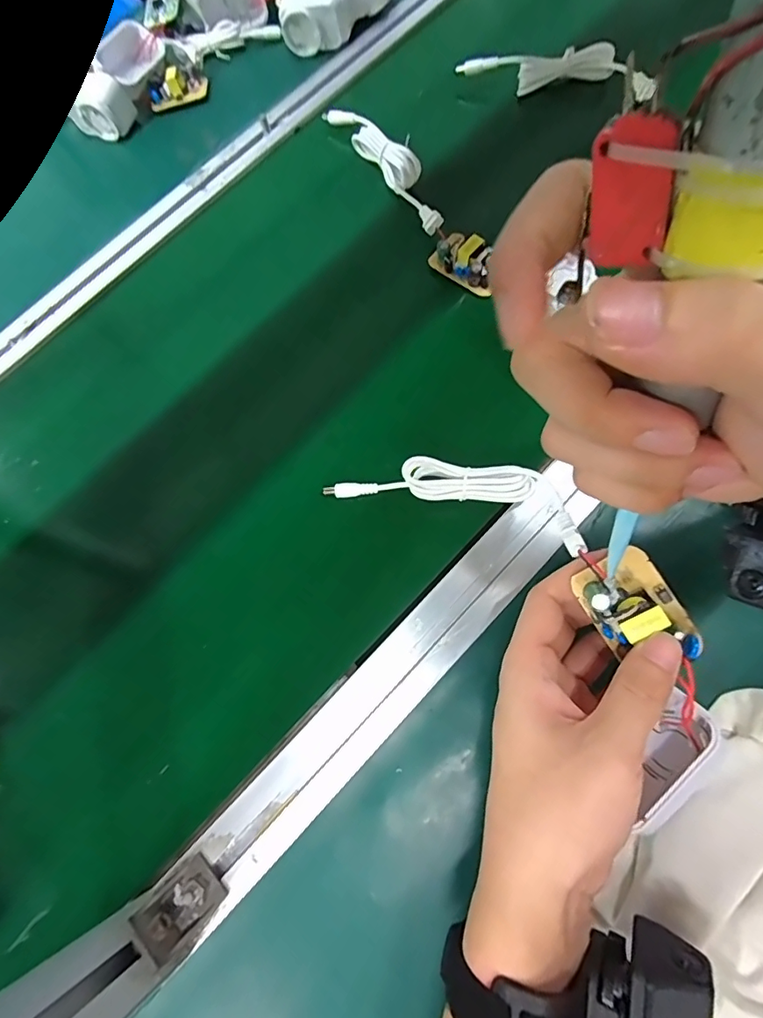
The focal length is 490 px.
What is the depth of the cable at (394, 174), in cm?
42.9
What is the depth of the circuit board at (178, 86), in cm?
51.4
